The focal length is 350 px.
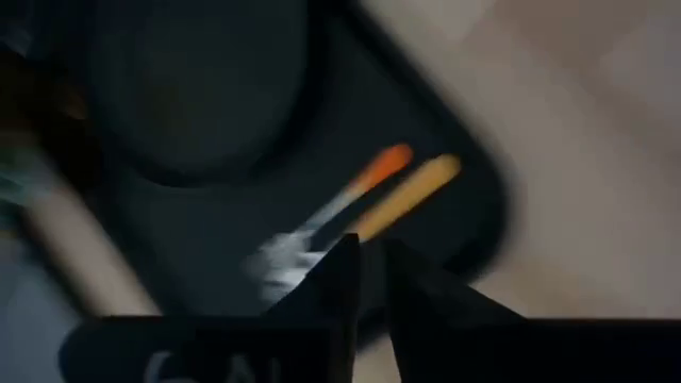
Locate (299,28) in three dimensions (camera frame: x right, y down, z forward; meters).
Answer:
(-0.036, -0.137, 0.283)

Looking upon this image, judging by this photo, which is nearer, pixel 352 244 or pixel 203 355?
pixel 203 355

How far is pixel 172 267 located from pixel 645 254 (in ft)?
1.35

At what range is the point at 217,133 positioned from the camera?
12.86 inches

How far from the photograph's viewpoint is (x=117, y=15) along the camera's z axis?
350 mm

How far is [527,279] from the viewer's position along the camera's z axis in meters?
0.25

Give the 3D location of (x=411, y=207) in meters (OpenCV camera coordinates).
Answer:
(0.054, 0.011, 0.272)

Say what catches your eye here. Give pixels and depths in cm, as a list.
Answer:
- spoon [414, 186]: 26.9 cm
- fork [371, 175]: 28.0 cm

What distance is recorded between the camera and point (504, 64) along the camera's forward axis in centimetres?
23.6

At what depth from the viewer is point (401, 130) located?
0.27 m

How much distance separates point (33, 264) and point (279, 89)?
406 millimetres

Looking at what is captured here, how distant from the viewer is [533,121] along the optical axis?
235 millimetres

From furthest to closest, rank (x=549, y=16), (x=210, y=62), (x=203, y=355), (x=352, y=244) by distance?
(x=210, y=62), (x=549, y=16), (x=352, y=244), (x=203, y=355)

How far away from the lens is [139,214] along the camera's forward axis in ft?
1.24

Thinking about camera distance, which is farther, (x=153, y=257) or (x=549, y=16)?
(x=153, y=257)

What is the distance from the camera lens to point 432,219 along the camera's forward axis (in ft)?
0.88

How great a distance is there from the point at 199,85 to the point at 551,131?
0.983 ft

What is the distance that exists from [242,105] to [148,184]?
0.482ft
